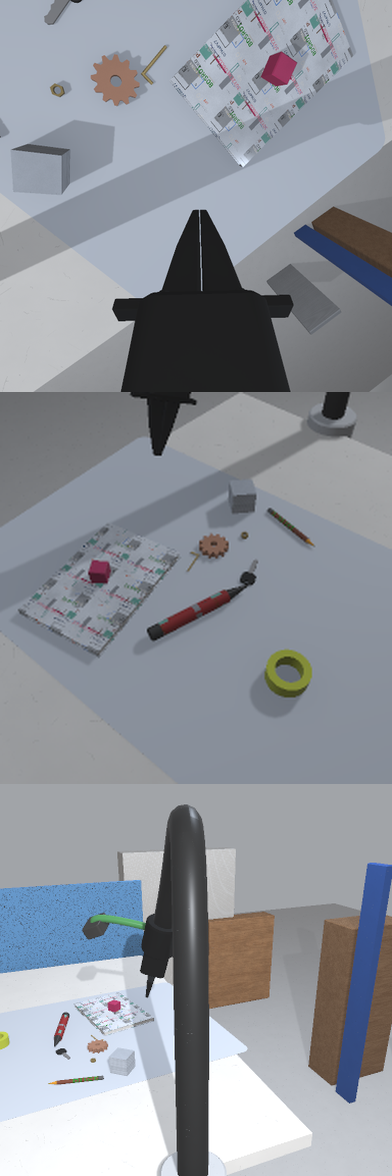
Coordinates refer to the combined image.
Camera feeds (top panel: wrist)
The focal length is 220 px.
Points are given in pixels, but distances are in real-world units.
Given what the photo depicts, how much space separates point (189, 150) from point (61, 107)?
5.16 inches

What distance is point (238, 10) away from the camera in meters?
0.217

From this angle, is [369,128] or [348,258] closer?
[369,128]

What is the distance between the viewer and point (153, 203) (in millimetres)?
268

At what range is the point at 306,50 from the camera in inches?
9.84

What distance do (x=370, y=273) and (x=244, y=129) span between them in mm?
1319

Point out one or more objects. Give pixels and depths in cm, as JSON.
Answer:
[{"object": "nut", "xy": [53, 92], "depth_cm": 20.0}, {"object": "cube", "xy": [40, 170], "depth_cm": 19.0}, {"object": "block", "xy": [278, 69], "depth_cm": 22.5}, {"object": "gear", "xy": [112, 71], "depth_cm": 20.4}, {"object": "book", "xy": [242, 61], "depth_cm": 23.4}, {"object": "hex key", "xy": [151, 64], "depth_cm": 21.7}]

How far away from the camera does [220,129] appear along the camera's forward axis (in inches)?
9.90

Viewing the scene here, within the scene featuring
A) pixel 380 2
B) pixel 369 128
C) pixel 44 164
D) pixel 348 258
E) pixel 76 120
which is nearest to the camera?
pixel 44 164

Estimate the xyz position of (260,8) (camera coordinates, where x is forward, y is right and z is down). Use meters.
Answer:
(0.222, 0.064, -0.185)

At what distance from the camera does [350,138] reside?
0.323m

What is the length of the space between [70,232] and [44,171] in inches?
3.39

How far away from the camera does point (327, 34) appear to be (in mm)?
251

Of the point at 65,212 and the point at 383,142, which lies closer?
the point at 65,212

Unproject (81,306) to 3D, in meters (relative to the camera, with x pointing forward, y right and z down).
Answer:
(0.287, -0.146, 0.142)

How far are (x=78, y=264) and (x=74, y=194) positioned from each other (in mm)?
89

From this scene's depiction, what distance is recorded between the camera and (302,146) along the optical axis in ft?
0.993

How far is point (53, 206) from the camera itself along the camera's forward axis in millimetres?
237
